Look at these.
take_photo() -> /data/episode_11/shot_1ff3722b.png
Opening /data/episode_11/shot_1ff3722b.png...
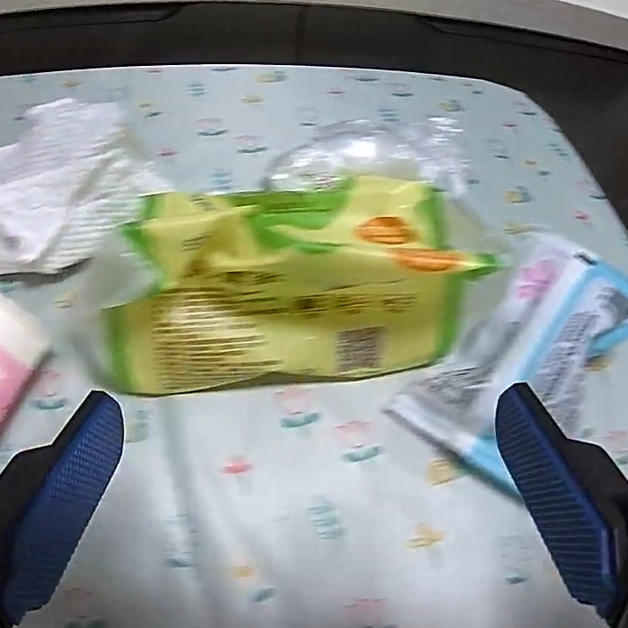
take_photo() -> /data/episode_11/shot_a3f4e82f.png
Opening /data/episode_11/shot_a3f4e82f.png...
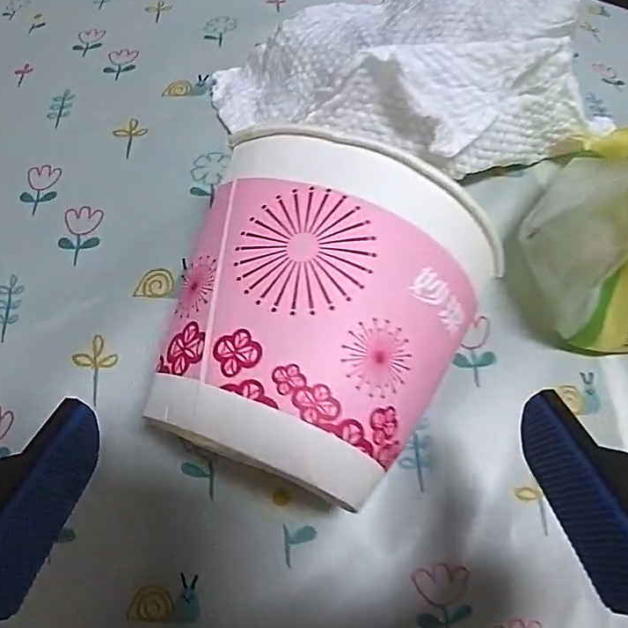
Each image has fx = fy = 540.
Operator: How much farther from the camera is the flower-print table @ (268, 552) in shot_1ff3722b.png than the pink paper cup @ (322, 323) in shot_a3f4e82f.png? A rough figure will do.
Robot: 7 centimeters
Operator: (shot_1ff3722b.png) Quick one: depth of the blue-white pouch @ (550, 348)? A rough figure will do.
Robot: 20 centimeters
